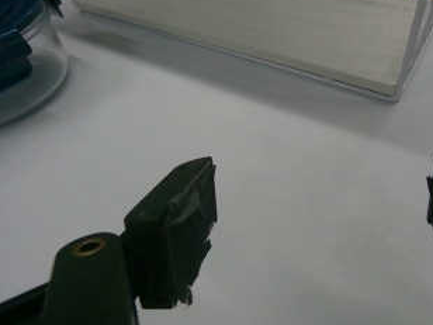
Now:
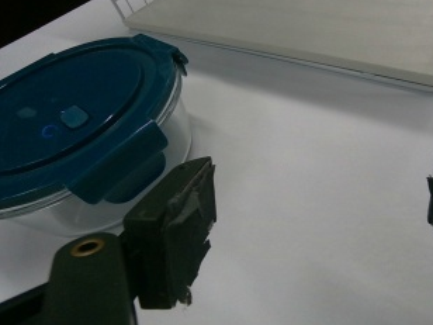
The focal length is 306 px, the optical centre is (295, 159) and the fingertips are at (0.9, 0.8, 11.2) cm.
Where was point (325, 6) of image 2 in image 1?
[287, 7]
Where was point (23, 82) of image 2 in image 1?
out of view
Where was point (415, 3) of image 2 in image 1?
[374, 14]
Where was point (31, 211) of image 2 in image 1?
out of view
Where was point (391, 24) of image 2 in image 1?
[351, 32]
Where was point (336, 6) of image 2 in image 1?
[298, 9]
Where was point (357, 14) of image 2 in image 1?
[319, 19]
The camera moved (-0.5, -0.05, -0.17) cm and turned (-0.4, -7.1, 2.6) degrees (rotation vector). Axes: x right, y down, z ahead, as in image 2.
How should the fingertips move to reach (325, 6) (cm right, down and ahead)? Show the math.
In image 1: (287, 7)
Lens distortion: small
Corrected for the turn = (287, 7) rotated by (0.4, 7.1, -2.6) degrees = (318, 4)
Parallax in x = 318 - 325 = -7 px, too small to triangulate
Depth: about 31.7 cm
Right of the camera: about 3.1 cm
Down from the camera: about -16.0 cm
Offset = (right, down, depth) - fingertips = (3.1, -16.0, 31.7) - (0.9, 0.8, 11.2) = (2.2, -16.8, 20.5) cm
If I closed now, would that point be between the fingertips? no
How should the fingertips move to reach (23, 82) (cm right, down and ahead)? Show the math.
In image 1: out of view, so can't triangulate
Depth: about 20.8 cm
Right of the camera: about -18.7 cm
Down from the camera: about -5.3 cm
Offset = (right, down, depth) - fingertips = (-18.7, -5.3, 20.8) - (0.9, 0.8, 11.2) = (-19.6, -6.1, 9.6) cm
If I closed now, would that point be between the fingertips? no
